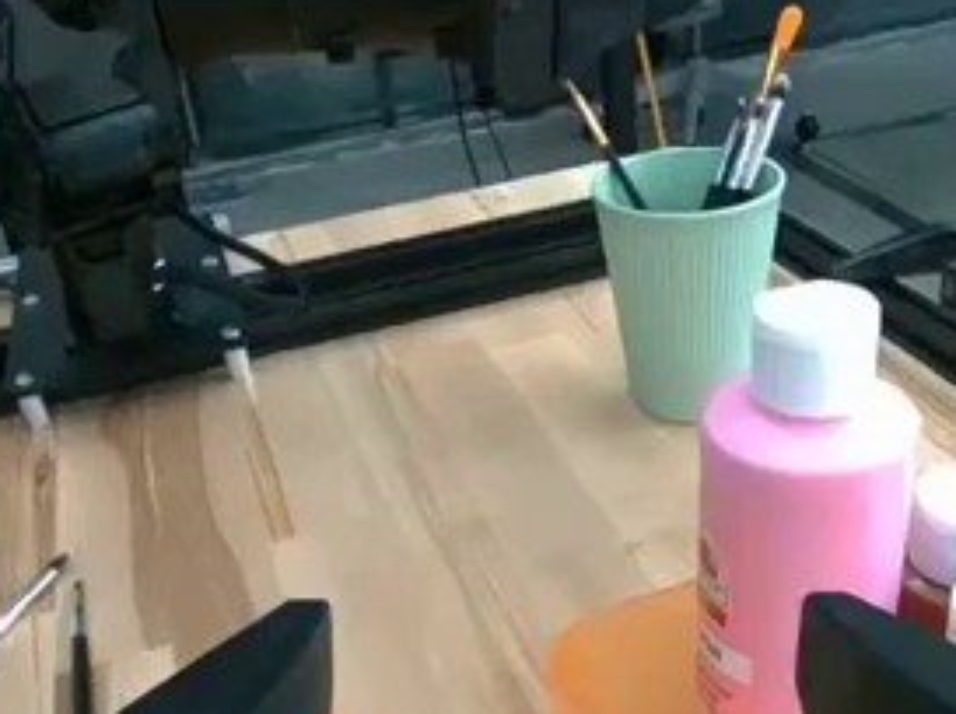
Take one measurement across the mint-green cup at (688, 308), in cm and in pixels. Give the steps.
Actual size ≈ 12.4 cm
Edge pixels: (688, 148), (688, 421)
Apparent size = 421 − 148 = 273 px
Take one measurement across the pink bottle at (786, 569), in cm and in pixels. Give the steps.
Actual size ≈ 4.5 cm
Edge pixels: (702, 559), (897, 584)
Apparent size = √((897 − 702)² + (584 − 559)²) = 197 px
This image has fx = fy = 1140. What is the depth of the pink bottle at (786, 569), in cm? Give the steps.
Depth = focal length × actual size ÷ apparent size = 1140 × 4.5 ÷ 197 = 26.0 cm
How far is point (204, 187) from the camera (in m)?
3.57
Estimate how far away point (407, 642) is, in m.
0.41
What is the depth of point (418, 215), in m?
0.77
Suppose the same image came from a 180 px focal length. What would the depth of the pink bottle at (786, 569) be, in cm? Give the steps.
Depth = focal length × actual size ÷ apparent size = 180 × 4.5 ÷ 197 = 4.1 cm
